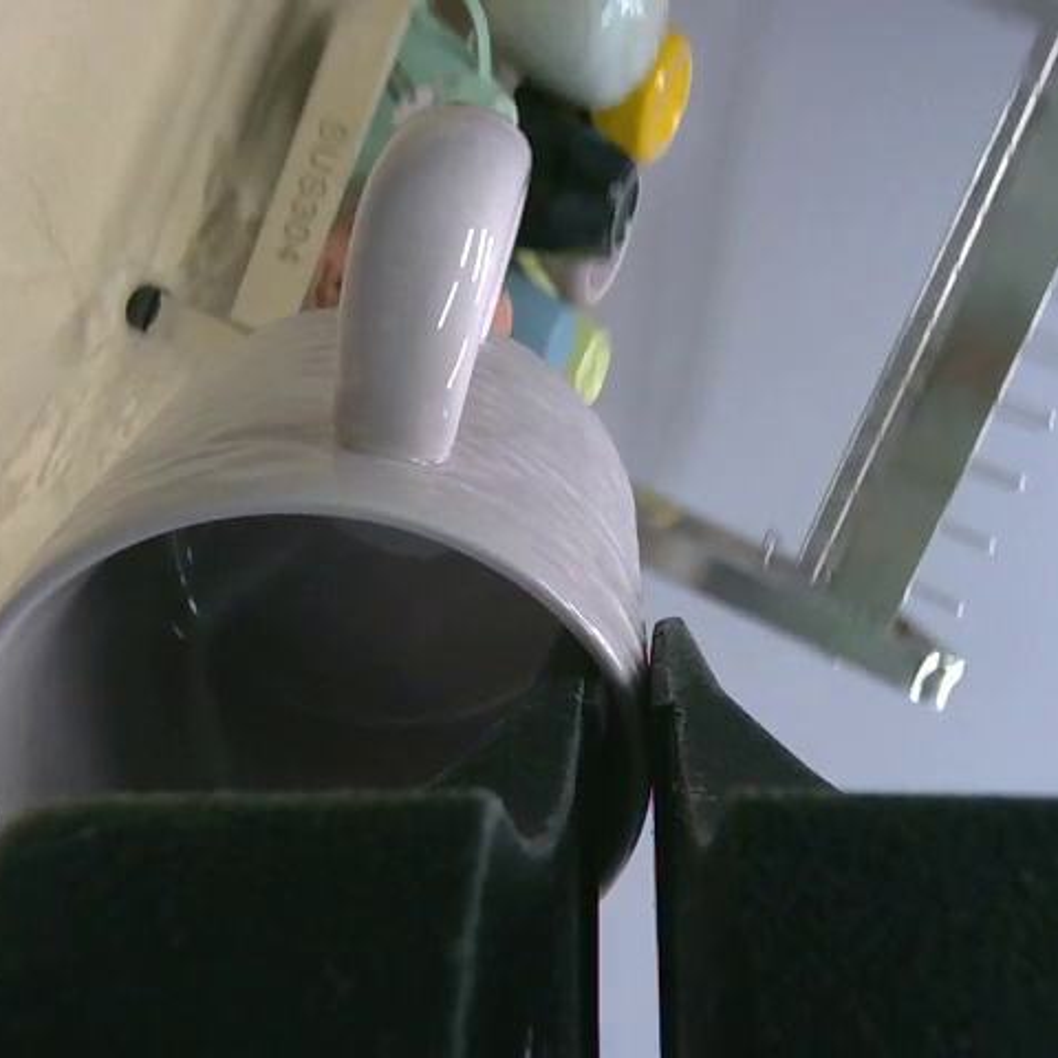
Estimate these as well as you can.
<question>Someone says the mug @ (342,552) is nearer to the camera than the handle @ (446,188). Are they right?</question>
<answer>no</answer>
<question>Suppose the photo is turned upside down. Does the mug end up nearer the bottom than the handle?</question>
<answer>no</answer>
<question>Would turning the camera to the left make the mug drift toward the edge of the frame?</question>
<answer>no</answer>
